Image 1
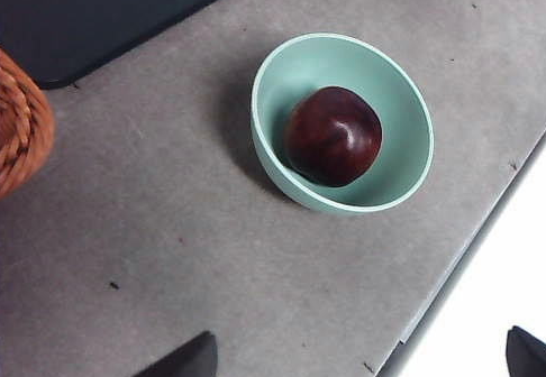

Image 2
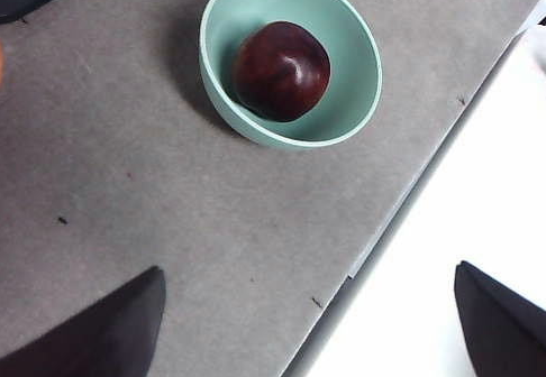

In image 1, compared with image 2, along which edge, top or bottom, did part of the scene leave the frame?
Bottom
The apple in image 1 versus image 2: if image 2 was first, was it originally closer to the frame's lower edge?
No
